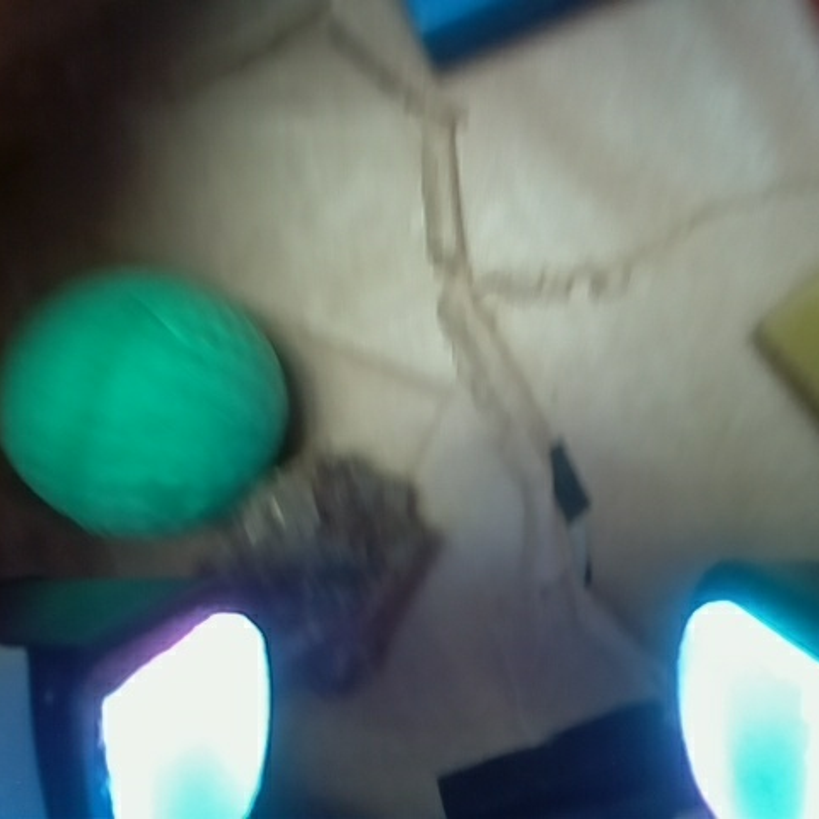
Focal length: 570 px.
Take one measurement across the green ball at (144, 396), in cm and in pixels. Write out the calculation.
True span ≈ 3.8 cm
Opposite edges: (51, 505), (226, 302)
Apparent span = √((226 - 51)² + (505 - 302)²) = 268 px
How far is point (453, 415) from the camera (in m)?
0.103
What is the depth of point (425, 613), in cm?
10.5
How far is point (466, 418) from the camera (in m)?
0.103
